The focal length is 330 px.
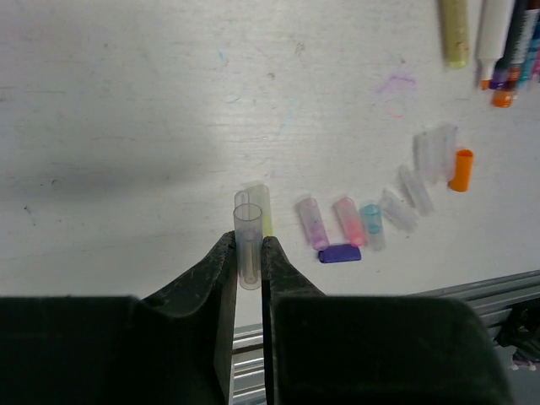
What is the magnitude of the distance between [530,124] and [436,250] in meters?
0.120

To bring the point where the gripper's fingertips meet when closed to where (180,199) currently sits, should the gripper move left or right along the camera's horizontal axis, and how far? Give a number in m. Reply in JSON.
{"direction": "left", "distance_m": 0.044}

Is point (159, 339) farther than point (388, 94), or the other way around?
point (388, 94)

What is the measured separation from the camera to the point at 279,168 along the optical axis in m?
0.204

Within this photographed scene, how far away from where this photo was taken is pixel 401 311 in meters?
0.033

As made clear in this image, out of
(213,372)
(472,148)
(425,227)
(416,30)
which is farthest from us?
(425,227)

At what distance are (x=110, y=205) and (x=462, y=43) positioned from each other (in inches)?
8.66

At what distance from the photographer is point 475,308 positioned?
1.218ft

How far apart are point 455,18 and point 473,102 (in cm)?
6.6

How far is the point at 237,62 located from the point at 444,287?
0.953ft

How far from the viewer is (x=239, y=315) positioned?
10.08 inches

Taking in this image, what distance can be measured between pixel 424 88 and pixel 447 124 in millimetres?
34

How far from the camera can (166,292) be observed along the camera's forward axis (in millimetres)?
84

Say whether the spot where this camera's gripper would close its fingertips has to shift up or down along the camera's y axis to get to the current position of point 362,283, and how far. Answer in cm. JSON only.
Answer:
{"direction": "down", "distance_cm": 4.9}

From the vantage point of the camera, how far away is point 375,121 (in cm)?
20.8

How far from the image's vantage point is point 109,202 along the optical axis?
0.182 metres

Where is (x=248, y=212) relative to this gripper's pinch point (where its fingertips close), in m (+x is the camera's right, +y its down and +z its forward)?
(0.000, -0.014, -0.022)

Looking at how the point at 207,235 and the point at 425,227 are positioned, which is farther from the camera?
the point at 425,227

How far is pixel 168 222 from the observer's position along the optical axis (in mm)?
199

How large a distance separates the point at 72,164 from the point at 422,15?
0.674 feet

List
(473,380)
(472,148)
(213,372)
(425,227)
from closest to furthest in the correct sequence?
(473,380), (213,372), (472,148), (425,227)

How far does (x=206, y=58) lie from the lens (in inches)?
6.36

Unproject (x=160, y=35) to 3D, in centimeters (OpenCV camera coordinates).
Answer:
(-4.7, -7.8, 15.1)

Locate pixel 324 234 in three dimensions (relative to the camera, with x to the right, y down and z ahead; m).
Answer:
(0.043, 0.021, 0.233)

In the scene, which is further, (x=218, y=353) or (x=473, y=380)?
(x=218, y=353)

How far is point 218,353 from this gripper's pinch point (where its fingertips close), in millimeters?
67

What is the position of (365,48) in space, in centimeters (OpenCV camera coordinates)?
(5.7, -8.8, 18.3)
